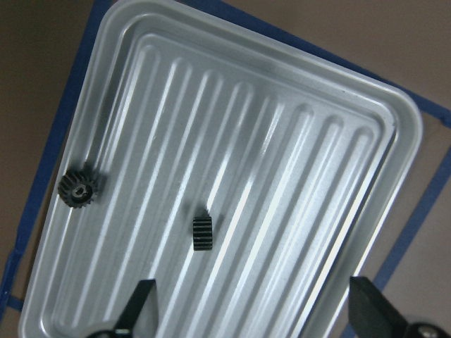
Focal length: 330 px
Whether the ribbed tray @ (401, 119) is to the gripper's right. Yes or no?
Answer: yes
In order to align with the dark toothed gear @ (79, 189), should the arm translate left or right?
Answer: For the dark toothed gear @ (79, 189), it's left.
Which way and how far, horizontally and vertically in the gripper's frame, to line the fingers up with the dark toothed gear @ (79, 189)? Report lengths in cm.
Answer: Move the gripper 10.4 centimeters left and 4.0 centimeters up.
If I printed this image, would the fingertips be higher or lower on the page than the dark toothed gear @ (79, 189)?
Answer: The fingertips are lower in the image.
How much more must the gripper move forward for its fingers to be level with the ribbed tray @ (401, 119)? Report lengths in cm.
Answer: 5.3 centimeters forward.
